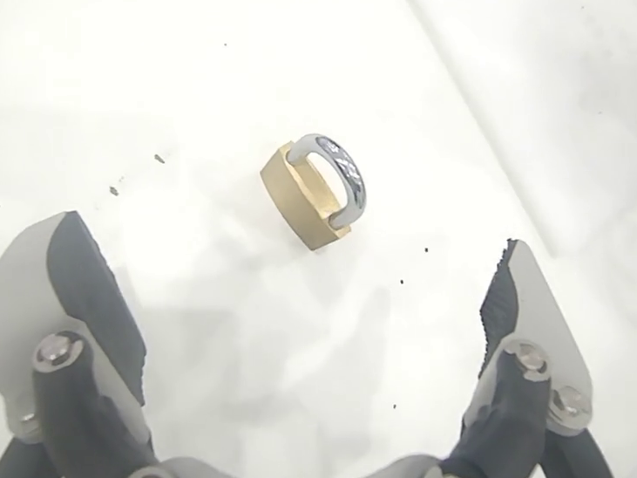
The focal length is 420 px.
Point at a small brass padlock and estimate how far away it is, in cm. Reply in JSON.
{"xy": [315, 192], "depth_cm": 16.8}
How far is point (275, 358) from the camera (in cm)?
17.9
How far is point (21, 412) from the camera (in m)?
0.078
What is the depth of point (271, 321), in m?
0.181
